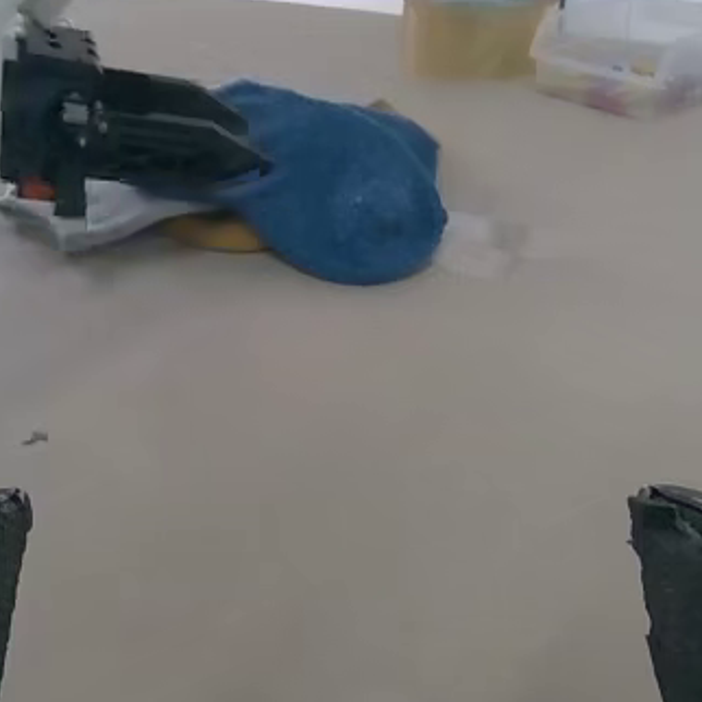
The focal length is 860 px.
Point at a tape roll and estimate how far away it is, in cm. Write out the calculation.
Position in the image: (469, 31)
Edge pixels: (404, 30), (537, 30)
Size in the image = 537 − 404 = 133 px
Real size ≈ 9.6 cm
Distance = focal length × real size ÷ size in the image = 860 × 9.6 ÷ 133 = 62.1 cm
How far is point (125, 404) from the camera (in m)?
0.300
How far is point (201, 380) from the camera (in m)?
0.312
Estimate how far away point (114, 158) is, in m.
0.354
